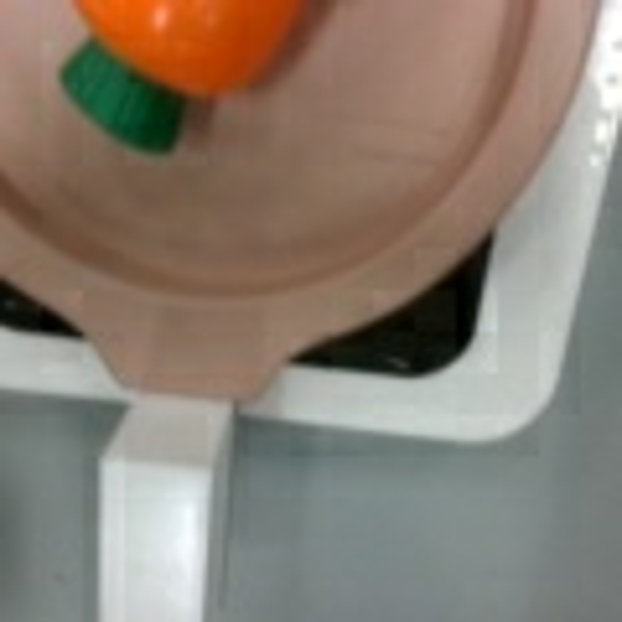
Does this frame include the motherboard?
Nope.
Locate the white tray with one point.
(520, 365)
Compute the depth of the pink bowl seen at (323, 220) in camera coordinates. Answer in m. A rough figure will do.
0.15 m.
